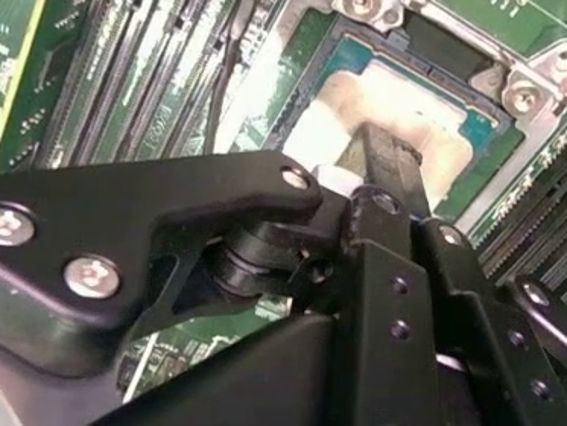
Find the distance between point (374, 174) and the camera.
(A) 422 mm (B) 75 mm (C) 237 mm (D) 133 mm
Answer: (D)
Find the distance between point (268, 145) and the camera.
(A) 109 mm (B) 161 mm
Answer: (B)
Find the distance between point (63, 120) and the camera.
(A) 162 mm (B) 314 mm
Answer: (A)
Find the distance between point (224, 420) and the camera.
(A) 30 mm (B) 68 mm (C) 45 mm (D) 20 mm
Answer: (B)
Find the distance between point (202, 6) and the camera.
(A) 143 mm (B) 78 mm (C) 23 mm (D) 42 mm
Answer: (A)
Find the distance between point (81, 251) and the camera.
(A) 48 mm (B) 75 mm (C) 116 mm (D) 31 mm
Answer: (B)
